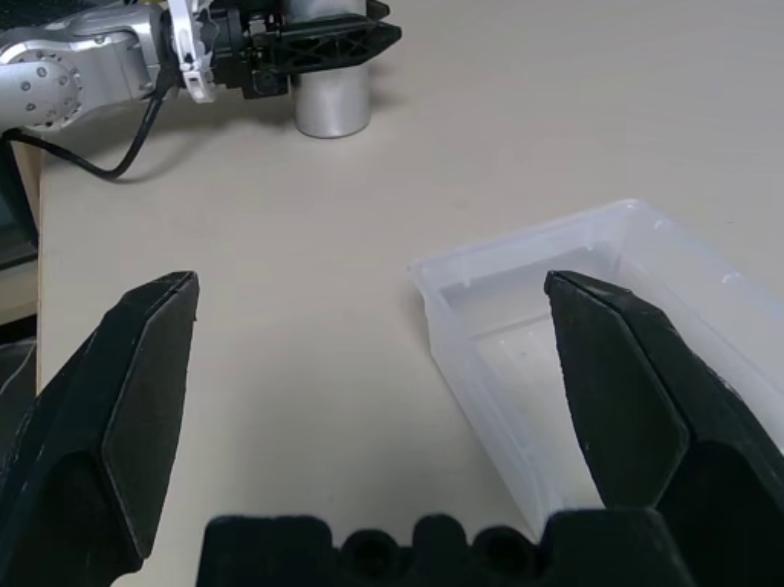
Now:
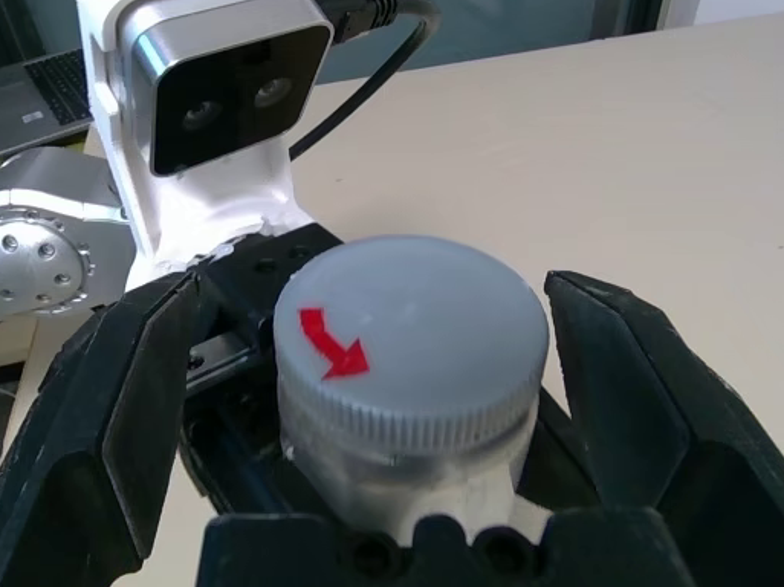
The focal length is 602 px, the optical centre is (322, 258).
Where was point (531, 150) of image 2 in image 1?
[456, 10]
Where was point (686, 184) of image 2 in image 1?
[589, 14]
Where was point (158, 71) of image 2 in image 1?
out of view
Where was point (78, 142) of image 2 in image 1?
hidden
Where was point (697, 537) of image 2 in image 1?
on the gripper
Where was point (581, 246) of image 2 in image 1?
[511, 60]
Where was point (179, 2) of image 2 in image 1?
out of view
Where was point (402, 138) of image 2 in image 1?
hidden
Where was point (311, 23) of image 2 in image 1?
out of view
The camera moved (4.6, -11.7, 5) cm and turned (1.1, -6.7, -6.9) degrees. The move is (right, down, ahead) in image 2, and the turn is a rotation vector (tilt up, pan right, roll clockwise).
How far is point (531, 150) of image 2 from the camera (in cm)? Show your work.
Same point in image 1: (456, 10)
Lens distortion: small
With the camera's turn undone = (456, 10) rotated by (-1.1, 6.7, 6.9) degrees = (560, 37)
Shift in y = 37 − 150 = -113 px
Pixels from centre = 37 − 258 = -221 px
Depth = (focal length × move down − pixels from centre × move ahead) ÷ shift = (602 × (-11.7) − (-221) × 5) ÷ (-113) = (-7043.4 − (-1105)) ÷ (-113) = -5938.4 ÷ (-113) = 52.6 cm
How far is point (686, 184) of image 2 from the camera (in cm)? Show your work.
Same point in image 1: (589, 14)
Lens distortion: small
With the camera's turn undone = (589, 14) rotated by (-1.1, 6.7, 6.9) degrees = (705, 52)
Shift in y = 52 − 184 = -132 px
Pixels from centre = 52 − 258 = -206 px
Depth = (focal length × move down − pixels from centre × move ahead) ÷ shift = (602 × (-11.7) − (-206) × 5) ÷ (-132) = (-7043.4 − (-1030)) ÷ (-132) = -6013.4 ÷ (-132) = 45.6 cm
